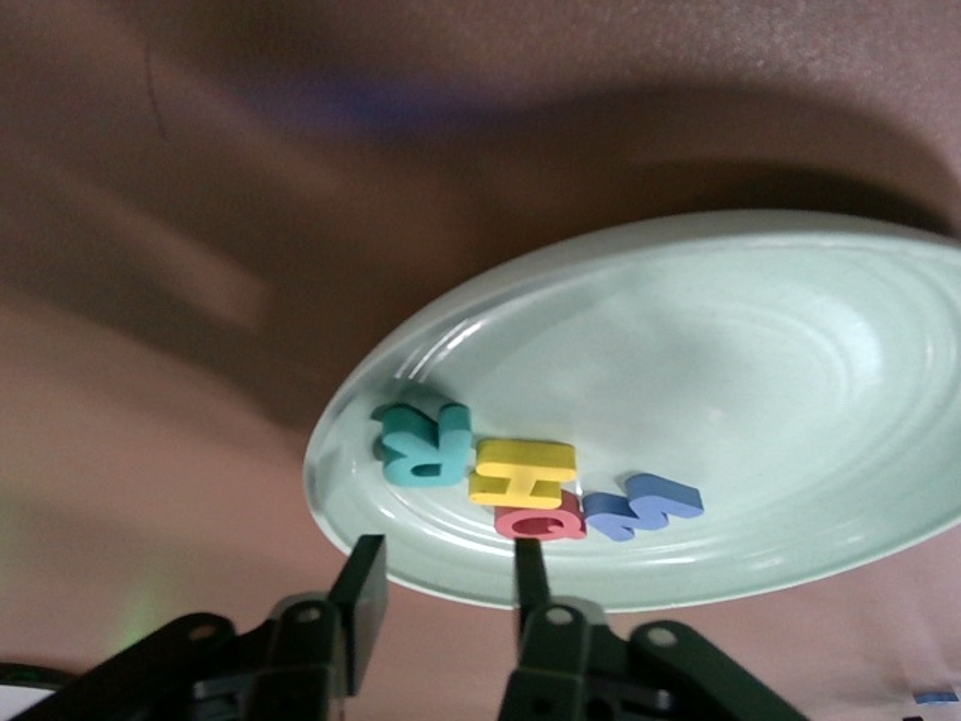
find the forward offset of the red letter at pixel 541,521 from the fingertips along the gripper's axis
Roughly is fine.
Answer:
about 5cm
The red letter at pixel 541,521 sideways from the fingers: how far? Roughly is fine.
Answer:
right by 3cm
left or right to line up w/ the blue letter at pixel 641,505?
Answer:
right
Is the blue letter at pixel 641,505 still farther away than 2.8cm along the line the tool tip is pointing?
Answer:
yep
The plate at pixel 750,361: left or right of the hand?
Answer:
right
